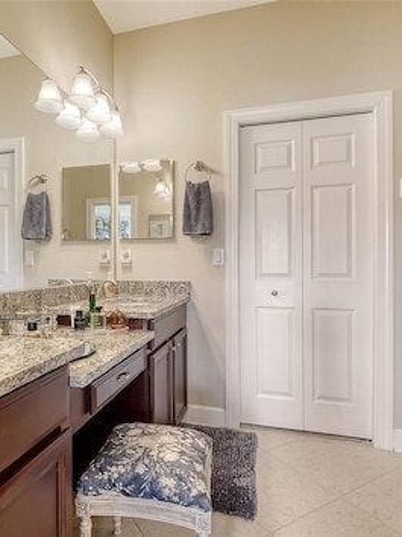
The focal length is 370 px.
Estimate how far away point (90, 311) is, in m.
1.724
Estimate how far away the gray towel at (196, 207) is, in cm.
240.4
